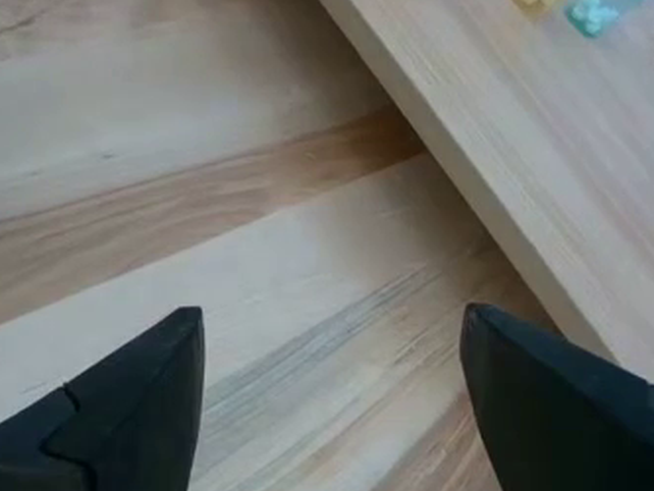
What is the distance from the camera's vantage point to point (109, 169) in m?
0.214

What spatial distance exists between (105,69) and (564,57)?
0.219 metres

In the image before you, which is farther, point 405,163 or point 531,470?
point 405,163

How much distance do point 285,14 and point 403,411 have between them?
189mm

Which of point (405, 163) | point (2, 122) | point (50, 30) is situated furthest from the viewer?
point (405, 163)

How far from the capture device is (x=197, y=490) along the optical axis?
0.182 m

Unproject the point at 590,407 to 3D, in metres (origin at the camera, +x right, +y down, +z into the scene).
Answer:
(0.029, 0.018, 0.073)

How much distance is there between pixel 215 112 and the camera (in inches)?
9.85

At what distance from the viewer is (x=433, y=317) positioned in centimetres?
26.0

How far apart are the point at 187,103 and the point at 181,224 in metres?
0.055

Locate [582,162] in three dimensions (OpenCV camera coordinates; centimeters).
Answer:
(10.9, -3.6, 28.1)

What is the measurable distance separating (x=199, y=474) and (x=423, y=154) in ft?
0.596

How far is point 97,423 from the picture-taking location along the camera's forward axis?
0.064 metres

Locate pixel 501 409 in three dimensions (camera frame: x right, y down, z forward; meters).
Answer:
(0.025, 0.023, 0.094)

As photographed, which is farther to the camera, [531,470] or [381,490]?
[381,490]

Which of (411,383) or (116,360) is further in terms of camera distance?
(411,383)

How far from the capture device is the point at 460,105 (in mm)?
255

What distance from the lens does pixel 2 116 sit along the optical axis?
0.663ft

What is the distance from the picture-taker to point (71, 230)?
19.7cm

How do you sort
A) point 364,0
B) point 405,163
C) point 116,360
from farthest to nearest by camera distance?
point 405,163
point 364,0
point 116,360

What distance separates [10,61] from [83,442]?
0.638 feet

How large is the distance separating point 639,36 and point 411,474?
42.0 centimetres

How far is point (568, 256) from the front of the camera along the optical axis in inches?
9.63
